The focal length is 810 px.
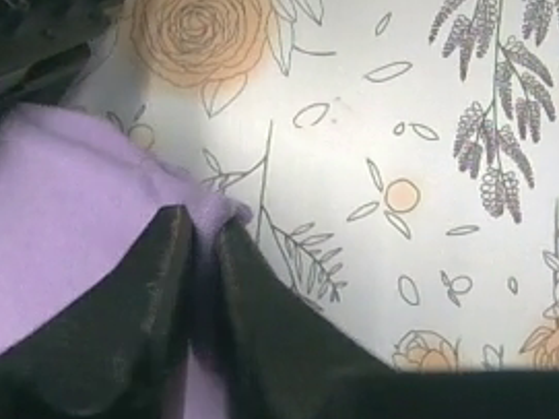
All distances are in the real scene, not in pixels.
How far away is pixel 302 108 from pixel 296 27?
23 millimetres

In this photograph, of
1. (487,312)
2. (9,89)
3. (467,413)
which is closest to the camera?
(467,413)

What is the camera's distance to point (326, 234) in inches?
8.98

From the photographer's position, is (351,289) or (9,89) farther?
(351,289)

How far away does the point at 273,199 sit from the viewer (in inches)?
9.03

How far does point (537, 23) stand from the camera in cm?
22.4

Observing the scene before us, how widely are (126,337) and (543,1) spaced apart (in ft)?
0.58

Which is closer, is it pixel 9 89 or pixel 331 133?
pixel 9 89

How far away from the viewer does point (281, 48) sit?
0.23 m

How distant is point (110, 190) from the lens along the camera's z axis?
0.703ft

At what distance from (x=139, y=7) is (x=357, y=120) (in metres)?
0.07

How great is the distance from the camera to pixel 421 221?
226mm

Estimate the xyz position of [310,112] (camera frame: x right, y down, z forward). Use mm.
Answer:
(9, -28, 229)

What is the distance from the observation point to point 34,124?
216mm

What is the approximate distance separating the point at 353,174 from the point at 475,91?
0.04 meters

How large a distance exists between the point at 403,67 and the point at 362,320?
0.07m

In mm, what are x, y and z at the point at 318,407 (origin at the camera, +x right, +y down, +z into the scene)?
(2, 10, 42)

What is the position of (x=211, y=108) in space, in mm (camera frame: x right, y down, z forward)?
(-20, -29, 231)

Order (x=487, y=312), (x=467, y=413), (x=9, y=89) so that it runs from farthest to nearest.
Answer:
(x=487, y=312)
(x=9, y=89)
(x=467, y=413)

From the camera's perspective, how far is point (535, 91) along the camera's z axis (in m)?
0.22

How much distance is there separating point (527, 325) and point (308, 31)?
99 mm

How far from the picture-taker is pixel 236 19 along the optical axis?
0.23 metres
